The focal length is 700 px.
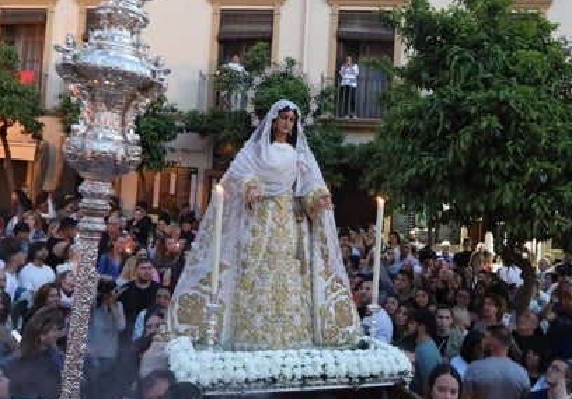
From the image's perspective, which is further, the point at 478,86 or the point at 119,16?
the point at 478,86

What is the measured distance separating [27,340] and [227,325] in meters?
1.08

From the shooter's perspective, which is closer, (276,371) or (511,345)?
(276,371)

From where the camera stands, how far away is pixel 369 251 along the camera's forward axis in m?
10.4

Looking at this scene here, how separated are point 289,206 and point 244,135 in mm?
9327

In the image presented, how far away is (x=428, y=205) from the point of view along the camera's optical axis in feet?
22.1

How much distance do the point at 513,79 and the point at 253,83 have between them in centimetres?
729

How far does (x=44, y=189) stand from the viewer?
1513cm

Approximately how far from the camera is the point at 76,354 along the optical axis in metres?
2.04

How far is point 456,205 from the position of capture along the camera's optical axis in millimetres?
6661

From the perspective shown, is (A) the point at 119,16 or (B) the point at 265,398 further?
(B) the point at 265,398

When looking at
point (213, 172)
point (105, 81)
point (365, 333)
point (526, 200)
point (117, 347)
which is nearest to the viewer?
point (105, 81)

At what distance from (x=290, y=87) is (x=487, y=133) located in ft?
22.1

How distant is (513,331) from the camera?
5.75 metres

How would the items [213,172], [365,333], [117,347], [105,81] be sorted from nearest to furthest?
[105,81]
[365,333]
[117,347]
[213,172]

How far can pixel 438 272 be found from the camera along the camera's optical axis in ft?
28.0

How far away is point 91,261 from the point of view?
6.82 ft

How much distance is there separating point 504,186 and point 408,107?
1.43 meters

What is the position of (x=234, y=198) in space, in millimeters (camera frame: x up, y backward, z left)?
(9, -4003, 292)

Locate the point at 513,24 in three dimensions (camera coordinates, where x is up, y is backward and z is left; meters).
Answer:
(1.76, -6.91, -2.29)

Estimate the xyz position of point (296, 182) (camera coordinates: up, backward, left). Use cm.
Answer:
(10, -403, -6)

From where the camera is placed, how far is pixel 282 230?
394cm

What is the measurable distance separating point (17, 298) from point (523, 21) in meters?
5.47
